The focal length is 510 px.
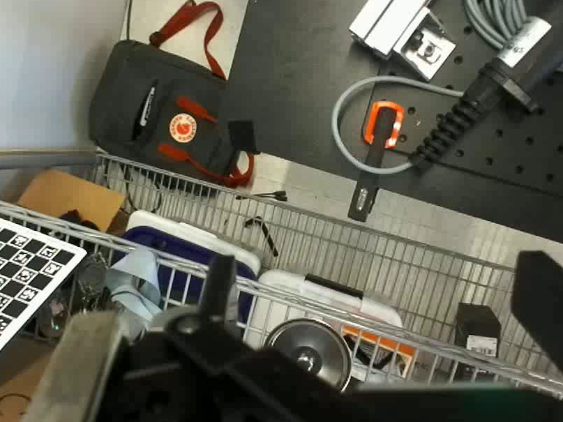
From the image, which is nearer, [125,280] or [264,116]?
[264,116]

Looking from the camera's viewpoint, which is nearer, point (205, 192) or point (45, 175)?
point (45, 175)

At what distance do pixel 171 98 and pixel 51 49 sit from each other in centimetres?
27.7

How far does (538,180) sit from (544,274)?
13.67 inches

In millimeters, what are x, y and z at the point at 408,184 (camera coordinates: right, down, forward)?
(120, -25, 483)

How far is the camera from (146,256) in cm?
58.6

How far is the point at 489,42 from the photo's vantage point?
0.438 meters

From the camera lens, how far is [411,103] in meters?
0.464

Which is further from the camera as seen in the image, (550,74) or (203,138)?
(203,138)

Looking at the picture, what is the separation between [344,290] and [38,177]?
0.725 meters

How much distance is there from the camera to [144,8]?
53.71 inches

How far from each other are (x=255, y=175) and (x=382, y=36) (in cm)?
89.0

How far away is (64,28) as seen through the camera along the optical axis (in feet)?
3.859

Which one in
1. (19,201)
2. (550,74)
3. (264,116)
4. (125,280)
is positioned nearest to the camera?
(550,74)

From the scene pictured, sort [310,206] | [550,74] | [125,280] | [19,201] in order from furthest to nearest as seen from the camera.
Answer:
[310,206] > [19,201] > [125,280] > [550,74]

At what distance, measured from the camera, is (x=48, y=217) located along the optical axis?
65.7 cm

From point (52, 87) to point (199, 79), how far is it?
33.7 cm

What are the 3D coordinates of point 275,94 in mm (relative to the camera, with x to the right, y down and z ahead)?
(-6, -114, 502)

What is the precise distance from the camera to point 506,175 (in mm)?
457

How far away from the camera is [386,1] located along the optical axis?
1.429 feet

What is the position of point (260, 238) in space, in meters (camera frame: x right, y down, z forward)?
(-0.054, 0.072, 1.318)

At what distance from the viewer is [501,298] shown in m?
1.140

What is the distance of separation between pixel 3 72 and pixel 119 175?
0.418 metres
